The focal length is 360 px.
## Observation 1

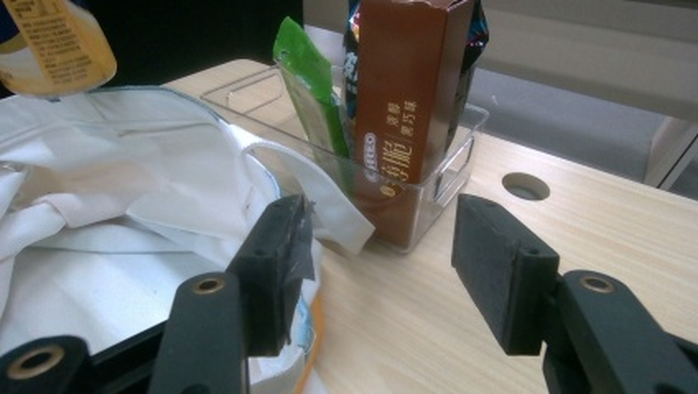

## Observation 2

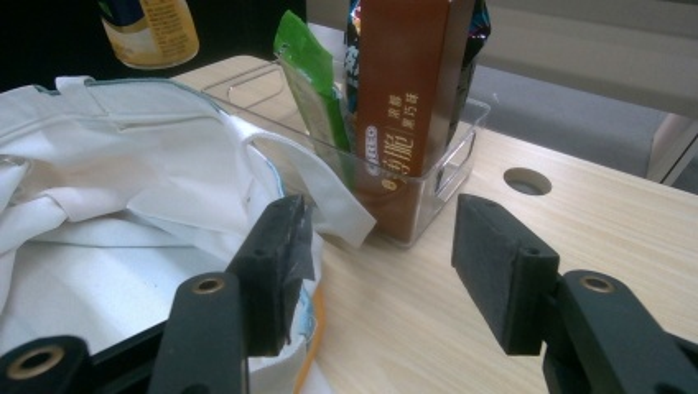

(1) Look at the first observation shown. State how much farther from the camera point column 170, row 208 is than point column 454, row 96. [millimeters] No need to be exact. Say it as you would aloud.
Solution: sixty-three millimetres
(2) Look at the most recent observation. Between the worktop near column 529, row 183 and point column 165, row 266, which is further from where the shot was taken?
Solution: the worktop near column 529, row 183
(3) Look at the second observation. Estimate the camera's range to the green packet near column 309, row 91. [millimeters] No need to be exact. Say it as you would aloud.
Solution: two hundred seventy-three millimetres
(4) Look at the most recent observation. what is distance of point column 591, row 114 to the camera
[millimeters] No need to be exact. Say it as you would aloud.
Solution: one thousand nine hundred twenty-two millimetres
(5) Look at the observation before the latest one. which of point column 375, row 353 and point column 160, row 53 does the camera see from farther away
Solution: point column 160, row 53
